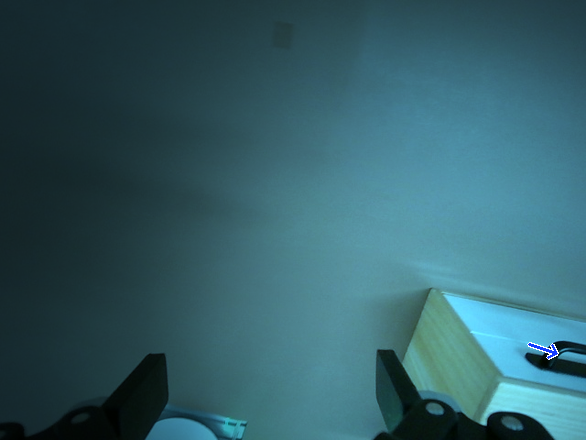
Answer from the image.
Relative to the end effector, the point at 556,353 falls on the right.
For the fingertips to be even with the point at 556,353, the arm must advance 246 millimetres.
